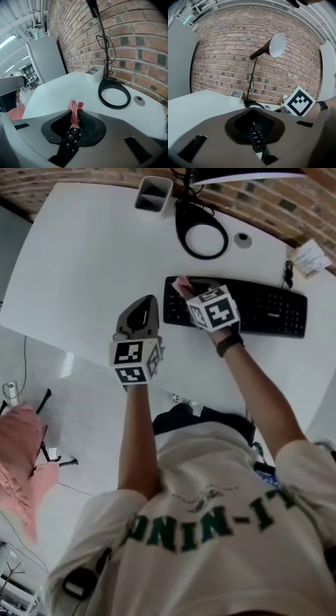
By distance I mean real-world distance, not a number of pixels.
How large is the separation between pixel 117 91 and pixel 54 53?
1.05 meters

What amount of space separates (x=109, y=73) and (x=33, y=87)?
9.395 feet

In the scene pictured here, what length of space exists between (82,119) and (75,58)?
659 millimetres

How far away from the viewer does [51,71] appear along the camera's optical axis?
80.2cm

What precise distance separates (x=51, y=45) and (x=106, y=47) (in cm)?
96.4

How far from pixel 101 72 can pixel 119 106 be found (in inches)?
9.55

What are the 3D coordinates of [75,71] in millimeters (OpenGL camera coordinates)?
(-124, 197, -729)

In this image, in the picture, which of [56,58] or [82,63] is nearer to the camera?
[82,63]

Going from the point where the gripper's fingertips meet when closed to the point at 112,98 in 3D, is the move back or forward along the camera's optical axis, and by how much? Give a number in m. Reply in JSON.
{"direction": "forward", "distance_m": 0.096}

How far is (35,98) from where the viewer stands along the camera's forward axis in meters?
0.27

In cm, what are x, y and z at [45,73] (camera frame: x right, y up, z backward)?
(-69.8, 20.5, -74.2)

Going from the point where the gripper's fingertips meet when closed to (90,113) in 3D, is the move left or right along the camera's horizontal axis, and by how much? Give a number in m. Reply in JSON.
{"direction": "right", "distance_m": 0.036}

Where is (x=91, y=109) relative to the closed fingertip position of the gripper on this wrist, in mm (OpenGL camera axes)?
(52, -38, -67)

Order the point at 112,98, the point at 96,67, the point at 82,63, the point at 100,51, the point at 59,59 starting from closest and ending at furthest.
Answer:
the point at 112,98, the point at 100,51, the point at 96,67, the point at 82,63, the point at 59,59

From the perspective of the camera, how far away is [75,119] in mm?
91

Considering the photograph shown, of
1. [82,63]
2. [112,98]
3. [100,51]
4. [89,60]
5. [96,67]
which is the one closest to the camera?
[112,98]

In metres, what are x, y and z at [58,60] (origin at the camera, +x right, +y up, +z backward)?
(-0.479, 0.463, -0.814)

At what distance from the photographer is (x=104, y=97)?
21.3 centimetres

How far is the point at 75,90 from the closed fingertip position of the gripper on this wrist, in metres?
0.19

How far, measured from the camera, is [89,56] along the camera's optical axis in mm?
398

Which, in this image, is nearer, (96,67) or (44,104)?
(44,104)

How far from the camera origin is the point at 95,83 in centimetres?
32.3

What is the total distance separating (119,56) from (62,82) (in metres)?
0.46

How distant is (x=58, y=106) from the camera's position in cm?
19.7

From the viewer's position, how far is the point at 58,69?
2.881 feet

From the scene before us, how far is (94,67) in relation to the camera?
39.4 centimetres

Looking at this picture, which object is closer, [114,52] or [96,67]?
[114,52]
